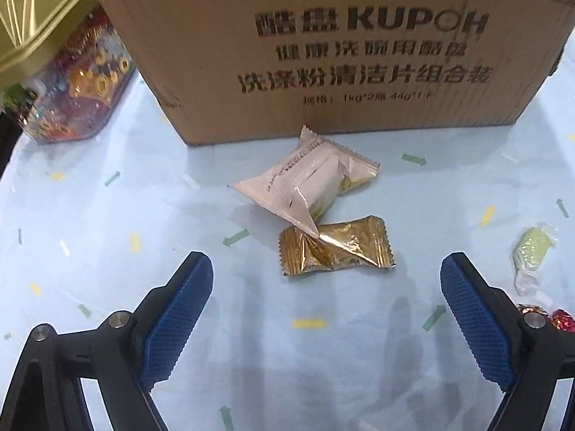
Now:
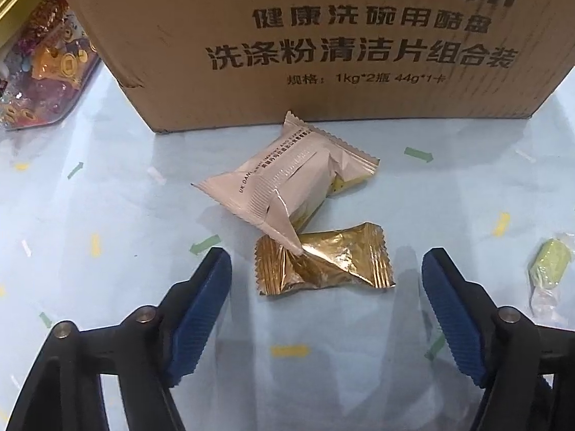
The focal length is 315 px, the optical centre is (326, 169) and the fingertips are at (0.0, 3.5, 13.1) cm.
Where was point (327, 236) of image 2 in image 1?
[339, 226]
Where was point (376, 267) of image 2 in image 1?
[379, 251]
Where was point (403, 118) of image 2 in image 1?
[400, 129]
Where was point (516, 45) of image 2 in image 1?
[491, 64]
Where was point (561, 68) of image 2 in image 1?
[535, 80]
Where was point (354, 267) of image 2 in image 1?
[361, 251]
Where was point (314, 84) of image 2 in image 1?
[324, 103]
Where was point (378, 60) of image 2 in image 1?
[376, 82]
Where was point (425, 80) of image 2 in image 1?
[416, 97]
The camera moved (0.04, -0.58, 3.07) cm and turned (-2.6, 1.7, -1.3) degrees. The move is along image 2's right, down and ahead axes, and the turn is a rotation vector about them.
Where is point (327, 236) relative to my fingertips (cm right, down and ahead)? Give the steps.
Same point in image 1: (339, 226)
Lens distortion: small
Without the rotation = (339, 226) rotated by (2.6, -1.7, 1.3) degrees = (328, 211)
Shift in y = 211 − 236 = -25 px
Pixels from centre = 211 − 169 = 42 px
Depth = (focal length × move down − pixels from centre × move ahead) / shift = (315 × (-0.58) − 42 × 3.07) / (-25) = (-182.7 − 128.94) / (-25) = -311.64 / (-25) = 12.5 cm
Right of the camera = (x − centre x) × depth / focal length = (327 − 326) × 12.5 / 315 = 0.0 cm
Down from the camera = (y − centre y) × depth / focal length = (236 − 169) × 12.5 / 315 = 2.7 cm
Offset = (right, down, depth) − fingertips = (0.0, 2.7, 12.5) − (0.0, 3.5, 13.1) = (0.0, -0.8, -0.6) cm
Between the fingers? yes
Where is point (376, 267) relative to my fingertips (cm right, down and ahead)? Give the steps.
Same point in image 1: (379, 251)
Lens distortion: small
Without the rotation = (379, 251) rotated by (2.6, -1.7, 1.3) degrees = (367, 237)
Shift in y = 237 − 267 = -30 px
Pixels from centre = 237 − 169 = 68 px
Depth = (focal length × move down − pixels from centre × move ahead) / shift = (315 × (-0.58) − 68 × 3.07) / (-30) = (-182.7 − 208.76) / (-30) = -391.46 / (-30) = 13.0 cm
Right of the camera ≈ 2.2 cm
Down from the camera ≈ 4.3 cm
Offset = (right, down, depth) − fingertips = (2.2, 4.3, 13.0) − (0.0, 3.5, 13.1) = (2.2, 0.8, -0.1) cm
Between the fingers? maybe
